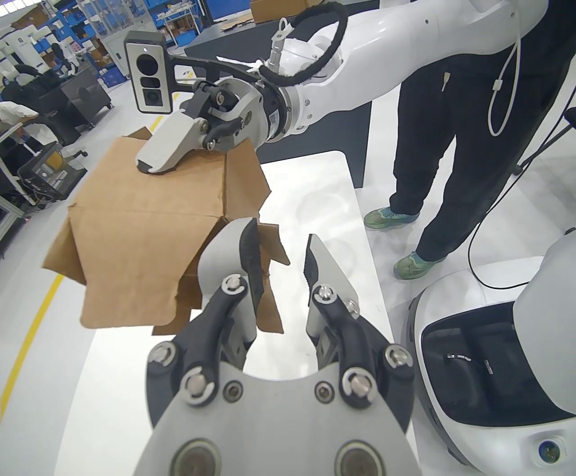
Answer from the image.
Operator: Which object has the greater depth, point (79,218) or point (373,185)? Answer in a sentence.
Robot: The farther one is point (373,185).
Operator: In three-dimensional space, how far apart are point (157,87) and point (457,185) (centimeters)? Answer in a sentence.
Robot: They're about 79.5 centimetres apart.
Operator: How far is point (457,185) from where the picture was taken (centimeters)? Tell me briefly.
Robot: About 63.7 centimetres from the camera.
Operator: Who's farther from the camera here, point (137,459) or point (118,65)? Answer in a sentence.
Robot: Point (118,65) is farther.
